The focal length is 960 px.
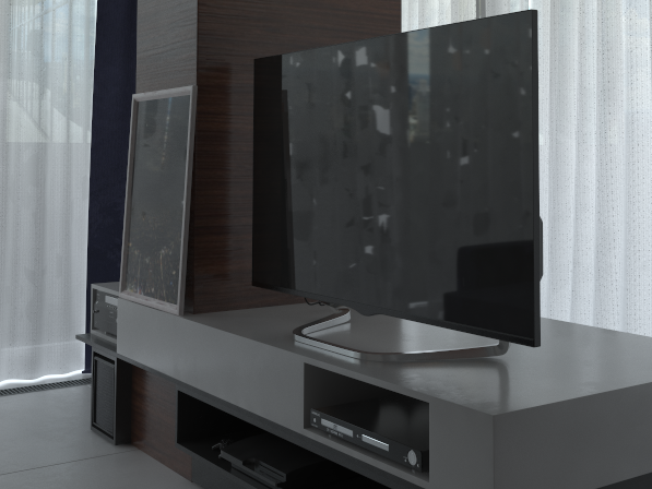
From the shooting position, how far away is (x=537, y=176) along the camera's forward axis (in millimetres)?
1982

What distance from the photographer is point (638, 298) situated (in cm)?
346

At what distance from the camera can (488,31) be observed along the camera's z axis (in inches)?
81.3

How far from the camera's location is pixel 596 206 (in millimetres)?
3546

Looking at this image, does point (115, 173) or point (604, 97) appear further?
point (115, 173)

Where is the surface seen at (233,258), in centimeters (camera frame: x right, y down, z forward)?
(-29, 4, 311)

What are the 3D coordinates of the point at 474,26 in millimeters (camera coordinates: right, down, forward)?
(332, -485, 2105)

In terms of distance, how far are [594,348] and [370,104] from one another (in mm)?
834

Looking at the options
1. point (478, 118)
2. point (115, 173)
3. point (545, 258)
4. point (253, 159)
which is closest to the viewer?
point (478, 118)

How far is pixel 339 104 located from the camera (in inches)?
102

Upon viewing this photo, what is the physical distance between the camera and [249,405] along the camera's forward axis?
8.66ft

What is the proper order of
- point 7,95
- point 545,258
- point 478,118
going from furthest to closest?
point 7,95, point 545,258, point 478,118

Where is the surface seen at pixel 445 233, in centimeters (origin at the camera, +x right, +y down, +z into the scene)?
(28, -3, 223)

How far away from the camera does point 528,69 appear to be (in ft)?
6.47

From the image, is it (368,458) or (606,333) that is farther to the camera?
(606,333)

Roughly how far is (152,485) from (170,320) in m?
0.49

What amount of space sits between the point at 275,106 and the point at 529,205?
111 centimetres

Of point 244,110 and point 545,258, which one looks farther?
point 545,258

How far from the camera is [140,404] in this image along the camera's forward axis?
3433 mm

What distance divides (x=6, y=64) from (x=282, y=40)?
1.73m

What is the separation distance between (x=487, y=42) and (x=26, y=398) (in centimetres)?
284

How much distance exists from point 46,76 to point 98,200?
62 cm

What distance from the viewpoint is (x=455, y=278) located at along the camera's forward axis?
2211mm
